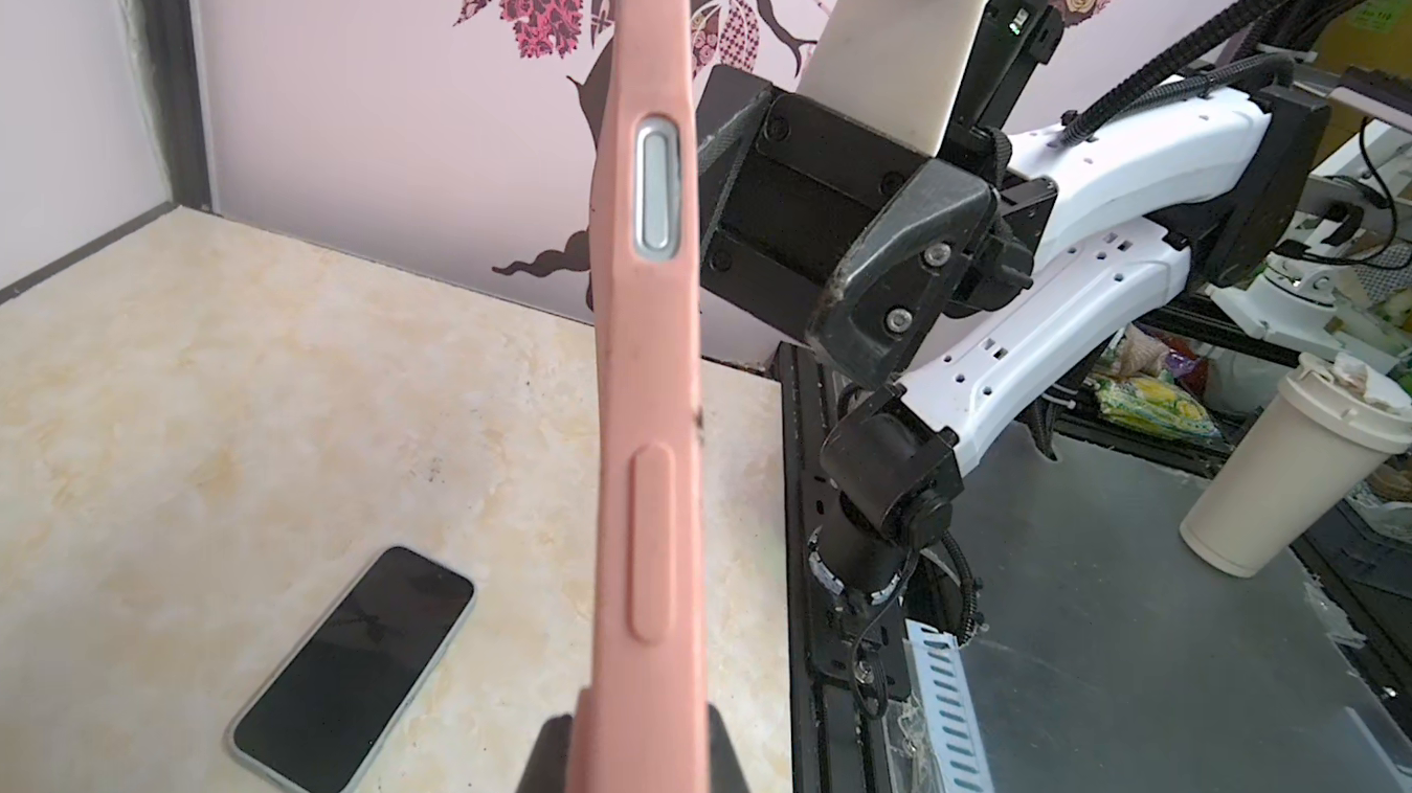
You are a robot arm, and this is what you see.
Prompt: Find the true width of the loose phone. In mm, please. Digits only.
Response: 74

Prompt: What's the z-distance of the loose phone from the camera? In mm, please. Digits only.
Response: 417

